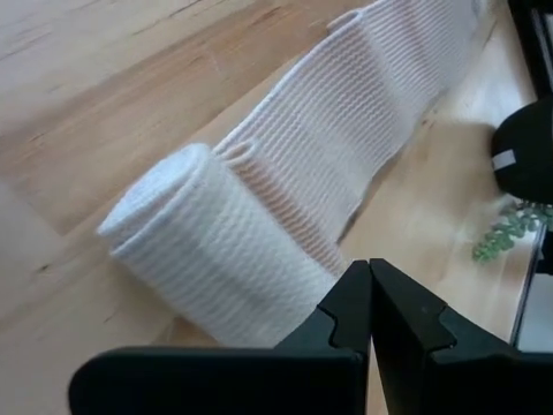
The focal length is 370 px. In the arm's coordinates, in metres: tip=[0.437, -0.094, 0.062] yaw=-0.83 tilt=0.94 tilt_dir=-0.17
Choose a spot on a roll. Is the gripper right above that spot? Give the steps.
Roll: pixel (219, 259)
Going straight down, the gripper lands at: (281, 276)
Error right in the picture ≈ -0.025 m
Error up in the picture ≈ 0.005 m
Picture right, in the arm's axes = (cos(yaw), sin(yaw)) = (cos(-0.83), sin(-0.83)) = (0.675, -0.738)
Picture up, in the arm's axes = (-sin(yaw), cos(yaw)) = (0.738, 0.675)
Move = error right * picture right + error up * picture up = -0.025 * (0.675, -0.738) + 0.005 * (0.738, 0.675) = (-0.013, 0.022) m
Goal = tip + move = (0.437, -0.094) + (-0.013, 0.022) = (0.424, -0.072) m
Distance to move = sqrt((-0.013)^2 + 0.022^2) = 0.026 m
Lined up (within 0.02 m)? 0.026 >= 0.02, so no
